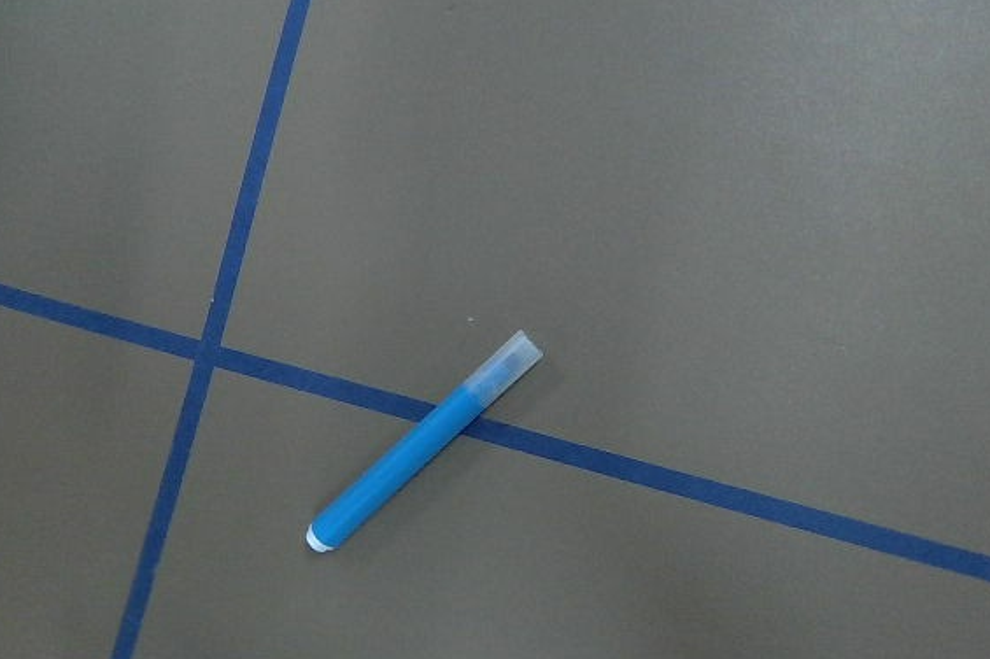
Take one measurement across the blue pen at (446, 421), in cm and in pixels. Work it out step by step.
Actual size ≈ 13.1 cm
Opposite edges: (311, 546), (532, 344)
Size in the image = √((532 − 311)² + (546 − 344)²) = 299 px
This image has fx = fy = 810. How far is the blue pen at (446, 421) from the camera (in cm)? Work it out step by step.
Distance from the camera = focal length × actual size / size in the image = 810 × 13.1 / 299 = 35.5 cm
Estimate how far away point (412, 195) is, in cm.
37.6
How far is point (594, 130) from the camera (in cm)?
36.8
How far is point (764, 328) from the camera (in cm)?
35.1
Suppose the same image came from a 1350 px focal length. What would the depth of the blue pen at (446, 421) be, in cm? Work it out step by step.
Distance from the camera = focal length × actual size / size in the image = 1350 × 13.1 / 299 = 59.1 cm
